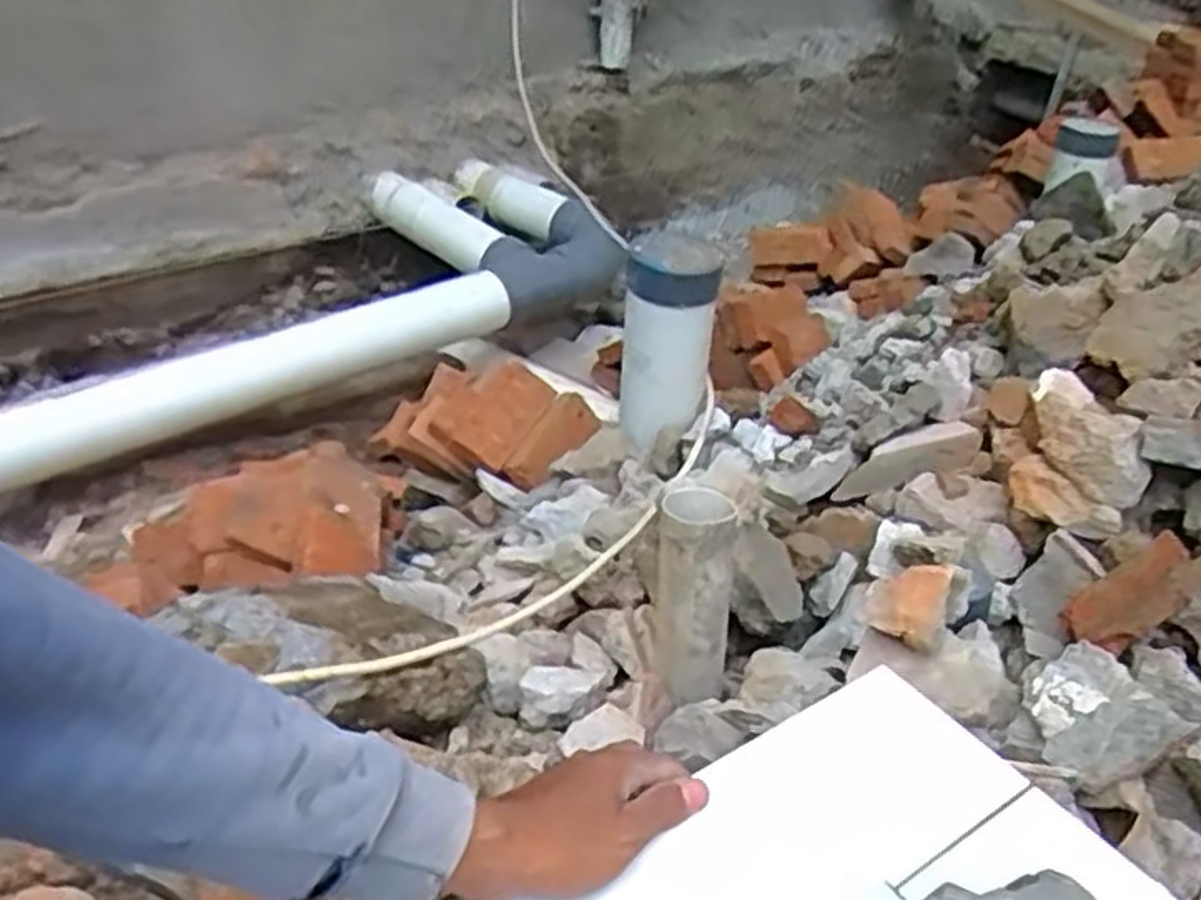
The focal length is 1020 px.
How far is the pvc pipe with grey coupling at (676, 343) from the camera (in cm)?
132.8
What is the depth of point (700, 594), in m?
0.819
